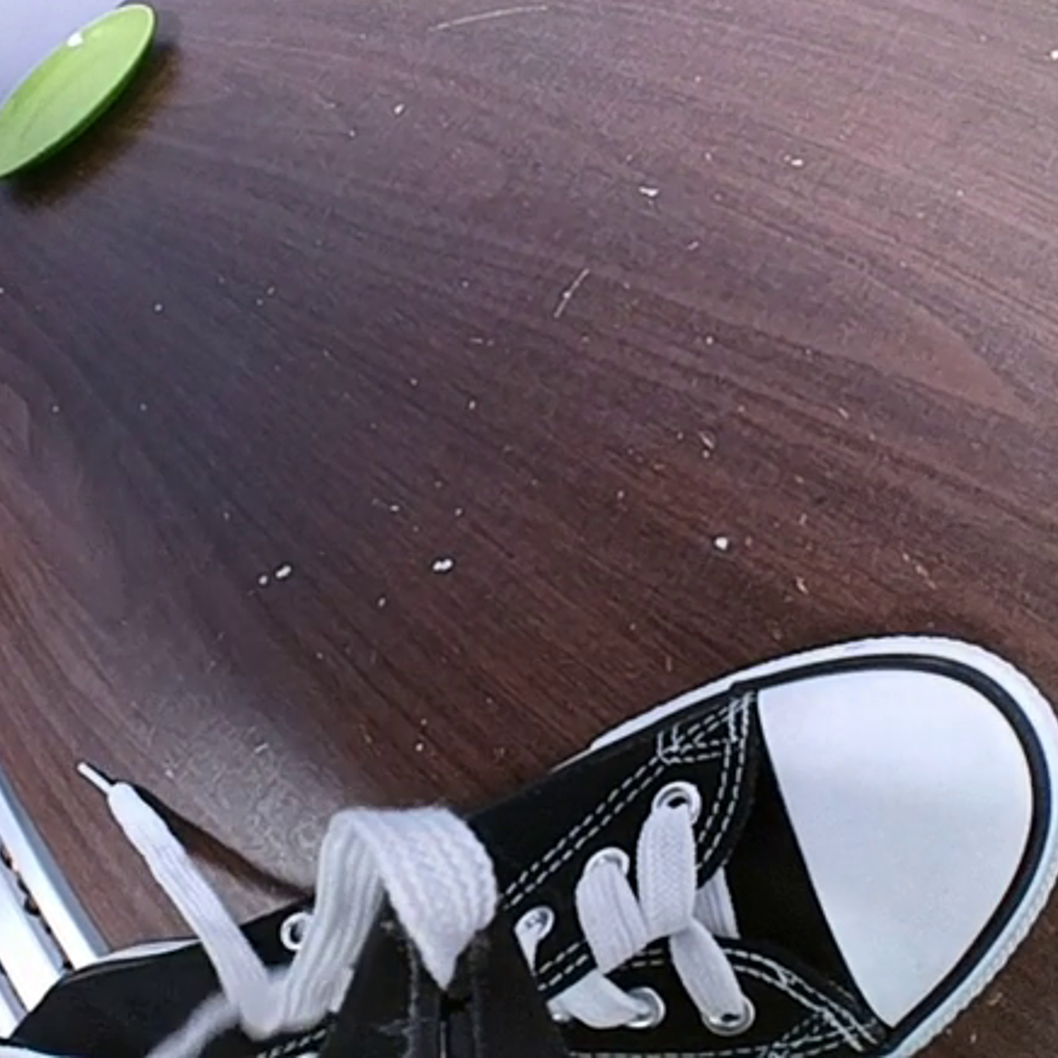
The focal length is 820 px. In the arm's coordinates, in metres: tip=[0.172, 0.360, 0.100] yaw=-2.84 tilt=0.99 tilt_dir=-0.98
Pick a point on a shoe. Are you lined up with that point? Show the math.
Shoe: pixel (792, 865)
Where the gripper would land if it went straight down: (554, 902)
Offset right in the picture ≈ 0.041 m
Offset up in the picture ≈ 0.002 m
Picture right, in the arm's axes = (cos(yaw), sin(yaw)) = (cos(-2.84), sin(-2.84)) = (-0.955, -0.297)
Picture up, in the arm's axes = (-sin(yaw), cos(yaw)) = (0.297, -0.955)
Move = offset right × picture right + offset up × picture up = 0.041 × (-0.955, -0.297) + 0.002 × (0.297, -0.955) = (-0.039, -0.014) m
New position = tip + move = (0.172, 0.360) + (-0.039, -0.014) = (0.133, 0.346) m
Distance to move = √((-0.039)² + (-0.014)²) = 0.041 m
Lined up (within 0.02 m)? 0.041 ≥ 0.02, so no
